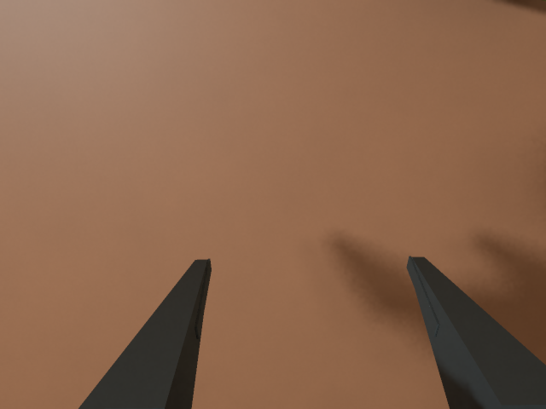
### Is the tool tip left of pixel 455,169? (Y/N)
Y.

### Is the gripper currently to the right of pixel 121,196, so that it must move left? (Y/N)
Y.

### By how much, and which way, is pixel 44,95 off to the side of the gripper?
4.3 inches to the left.

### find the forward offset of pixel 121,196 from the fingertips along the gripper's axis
2.6 inches.

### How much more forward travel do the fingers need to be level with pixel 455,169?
2.6 inches.

